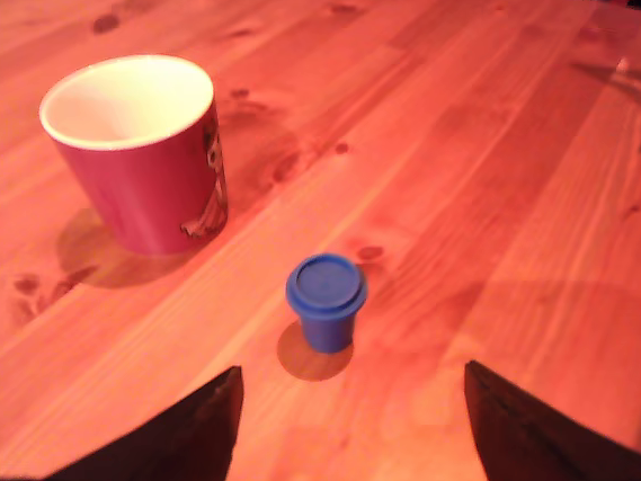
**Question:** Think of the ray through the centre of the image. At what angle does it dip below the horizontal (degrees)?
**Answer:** 46°

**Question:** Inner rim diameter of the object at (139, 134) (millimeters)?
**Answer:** 75 millimetres

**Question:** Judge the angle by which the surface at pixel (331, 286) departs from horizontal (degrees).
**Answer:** 4°

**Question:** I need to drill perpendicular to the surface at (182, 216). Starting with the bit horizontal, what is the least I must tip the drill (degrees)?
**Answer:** 6°

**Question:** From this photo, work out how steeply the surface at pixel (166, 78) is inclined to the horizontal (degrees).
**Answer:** 71°

